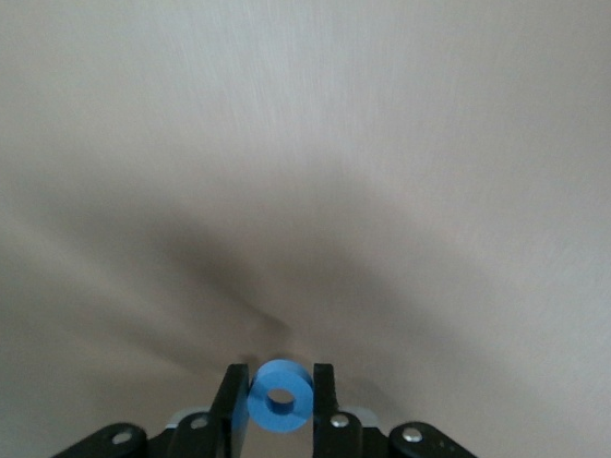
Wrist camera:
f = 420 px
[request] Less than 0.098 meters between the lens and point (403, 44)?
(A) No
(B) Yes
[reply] A
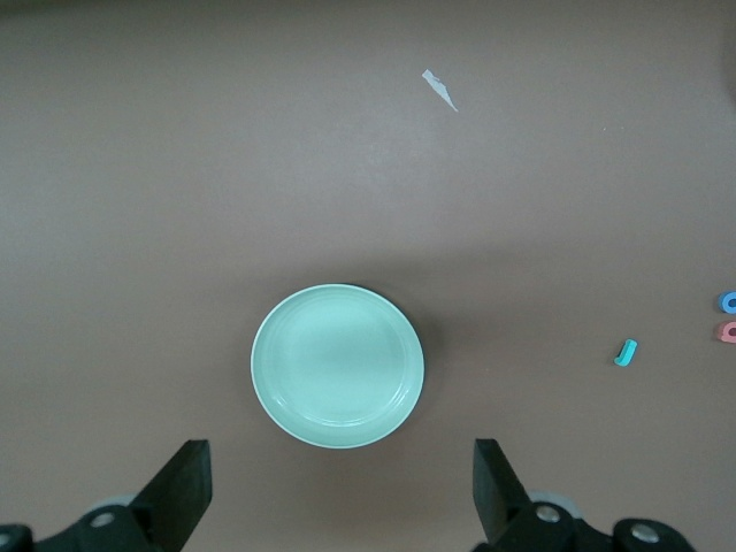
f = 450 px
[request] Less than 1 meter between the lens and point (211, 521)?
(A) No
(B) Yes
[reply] B
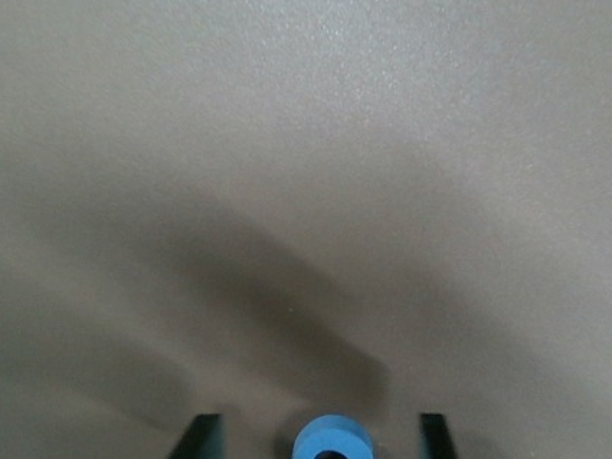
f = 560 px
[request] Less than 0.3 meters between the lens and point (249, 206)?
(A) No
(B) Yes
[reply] B
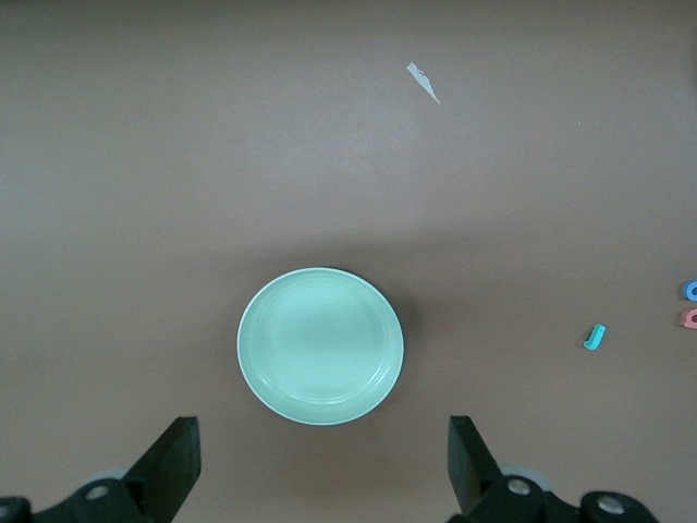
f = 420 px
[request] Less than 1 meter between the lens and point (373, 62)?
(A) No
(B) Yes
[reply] B
